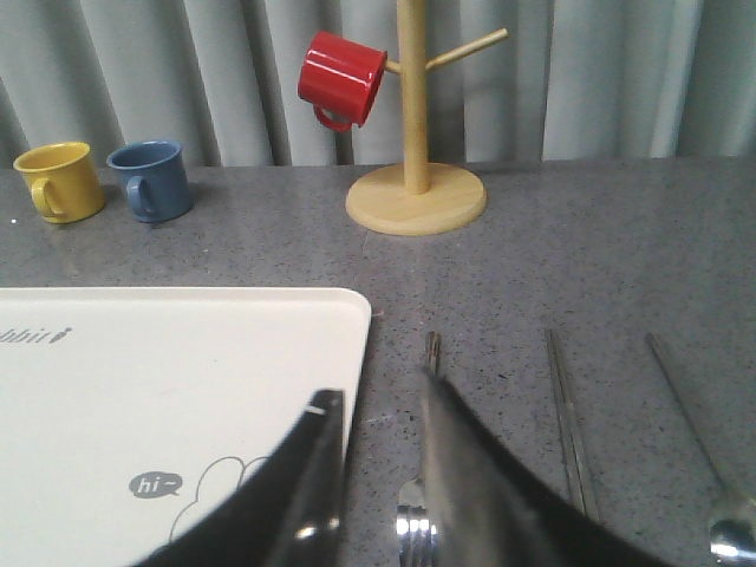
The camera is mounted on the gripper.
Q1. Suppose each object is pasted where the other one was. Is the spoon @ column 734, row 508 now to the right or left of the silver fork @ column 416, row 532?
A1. Left.

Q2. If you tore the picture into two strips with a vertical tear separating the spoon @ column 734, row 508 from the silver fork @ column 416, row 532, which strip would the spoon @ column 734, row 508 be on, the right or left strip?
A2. Right.

